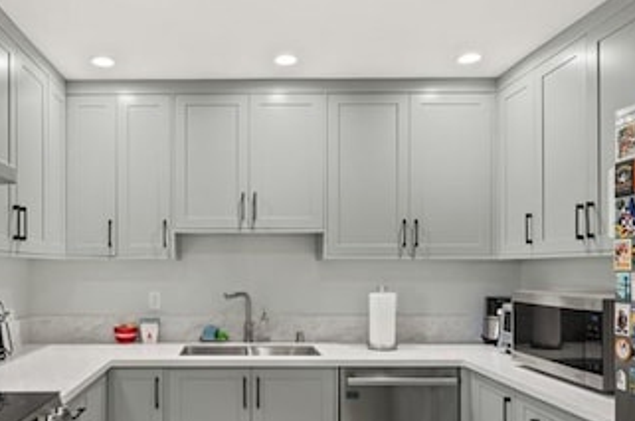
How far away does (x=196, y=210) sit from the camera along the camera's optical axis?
11.2 feet

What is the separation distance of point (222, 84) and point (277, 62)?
1.45 ft

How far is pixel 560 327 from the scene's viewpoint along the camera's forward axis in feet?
8.93

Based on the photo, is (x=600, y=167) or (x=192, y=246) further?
(x=192, y=246)

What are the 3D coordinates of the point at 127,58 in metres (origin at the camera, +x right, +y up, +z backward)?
(-0.99, 0.79, -3.06)

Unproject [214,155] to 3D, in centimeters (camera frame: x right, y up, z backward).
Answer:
(-61, 32, -345)

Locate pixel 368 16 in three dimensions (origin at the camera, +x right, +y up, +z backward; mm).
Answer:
(203, 824, -2685)

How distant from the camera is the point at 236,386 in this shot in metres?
3.00

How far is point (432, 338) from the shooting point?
3776 millimetres

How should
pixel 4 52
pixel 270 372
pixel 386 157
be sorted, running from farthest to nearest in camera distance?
pixel 386 157
pixel 270 372
pixel 4 52

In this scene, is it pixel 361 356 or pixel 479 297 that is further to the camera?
pixel 479 297

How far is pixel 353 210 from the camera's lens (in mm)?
3528

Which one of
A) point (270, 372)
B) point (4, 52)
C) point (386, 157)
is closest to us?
point (4, 52)

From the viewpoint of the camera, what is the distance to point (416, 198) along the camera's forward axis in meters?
3.58

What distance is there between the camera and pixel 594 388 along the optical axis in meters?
2.44

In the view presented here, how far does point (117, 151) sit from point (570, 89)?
2.34 meters

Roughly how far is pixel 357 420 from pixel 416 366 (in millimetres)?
409

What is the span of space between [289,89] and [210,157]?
1.97 ft

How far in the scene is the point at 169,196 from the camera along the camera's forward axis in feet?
11.1

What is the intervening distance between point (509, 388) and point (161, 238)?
1.97 metres

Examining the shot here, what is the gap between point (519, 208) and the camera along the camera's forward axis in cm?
331

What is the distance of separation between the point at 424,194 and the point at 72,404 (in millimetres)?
2236
